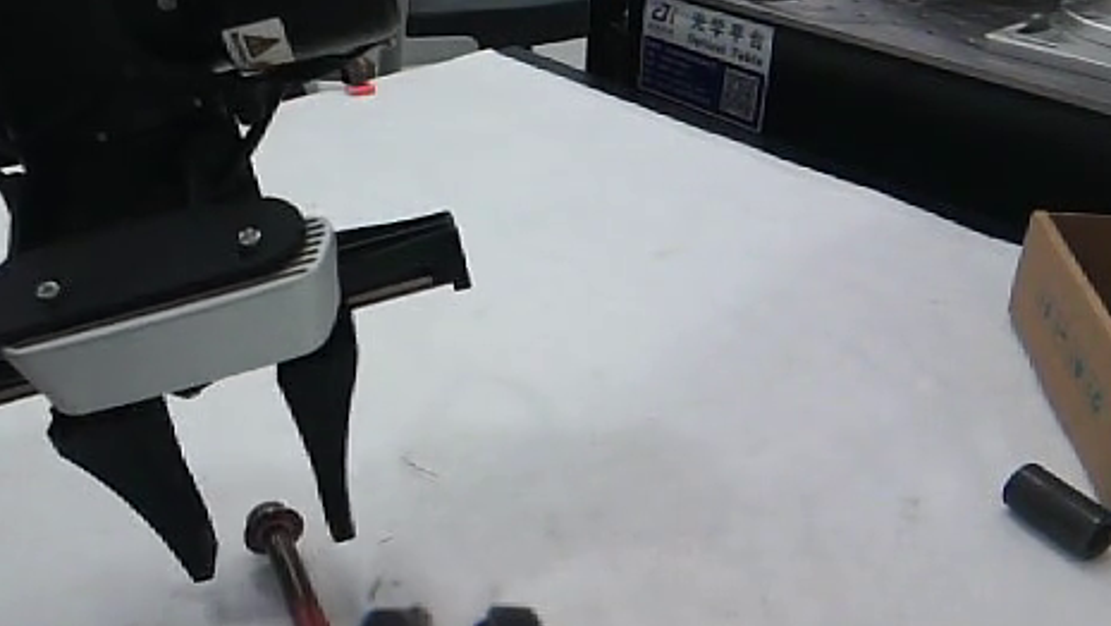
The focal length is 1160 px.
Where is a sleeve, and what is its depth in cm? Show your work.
Position in the image: (1062, 510)
Endpoints: (1041, 539), (1075, 487)
Size in the image = sqrt((1075 - 1041)^2 + (539 - 487)^2) = 62 px
Actual size: about 2.1 cm
Depth = focal length * actual size / size in the image = 1160 * 2.1 / 62 = 39.3 cm
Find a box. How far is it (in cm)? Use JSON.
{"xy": [1105, 395], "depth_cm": 41.3}
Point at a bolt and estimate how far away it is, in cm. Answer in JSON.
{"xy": [297, 605], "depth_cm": 37.4}
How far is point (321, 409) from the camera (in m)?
0.323
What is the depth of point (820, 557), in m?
0.396
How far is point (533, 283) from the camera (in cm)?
56.4
